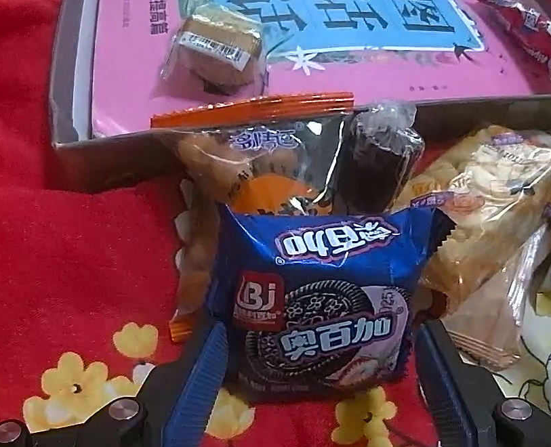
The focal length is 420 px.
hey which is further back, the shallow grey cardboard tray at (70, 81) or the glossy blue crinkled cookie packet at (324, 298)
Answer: The shallow grey cardboard tray
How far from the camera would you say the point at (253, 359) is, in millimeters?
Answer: About 118 mm
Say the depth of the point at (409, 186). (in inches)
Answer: About 6 in
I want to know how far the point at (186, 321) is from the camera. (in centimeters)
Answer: About 14 cm
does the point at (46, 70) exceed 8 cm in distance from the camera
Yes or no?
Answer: Yes
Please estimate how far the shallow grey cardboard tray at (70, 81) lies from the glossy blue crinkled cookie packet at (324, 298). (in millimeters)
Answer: About 137 mm
